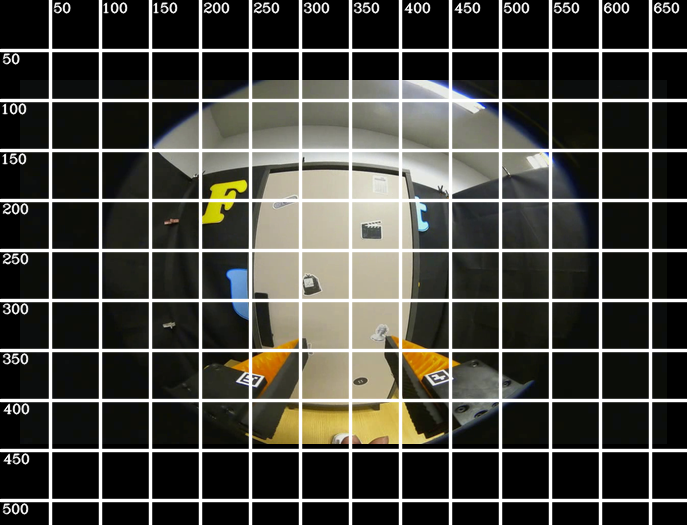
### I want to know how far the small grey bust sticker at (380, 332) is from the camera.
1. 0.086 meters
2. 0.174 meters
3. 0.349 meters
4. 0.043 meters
3

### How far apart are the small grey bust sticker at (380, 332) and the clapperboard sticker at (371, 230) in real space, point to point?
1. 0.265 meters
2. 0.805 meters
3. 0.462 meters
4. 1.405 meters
1

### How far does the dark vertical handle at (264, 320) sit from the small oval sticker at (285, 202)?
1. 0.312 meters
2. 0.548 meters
1

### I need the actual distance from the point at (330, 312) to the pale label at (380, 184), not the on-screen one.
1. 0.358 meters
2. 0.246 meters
1

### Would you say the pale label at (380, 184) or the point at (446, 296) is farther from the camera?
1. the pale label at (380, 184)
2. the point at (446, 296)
2

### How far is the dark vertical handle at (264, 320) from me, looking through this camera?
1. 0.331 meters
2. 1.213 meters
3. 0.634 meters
1

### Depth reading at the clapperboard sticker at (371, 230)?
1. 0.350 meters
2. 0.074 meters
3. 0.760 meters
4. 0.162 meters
1

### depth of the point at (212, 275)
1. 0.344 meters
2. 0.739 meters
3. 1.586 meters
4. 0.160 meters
2

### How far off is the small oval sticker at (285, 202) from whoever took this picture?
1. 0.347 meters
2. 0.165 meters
1

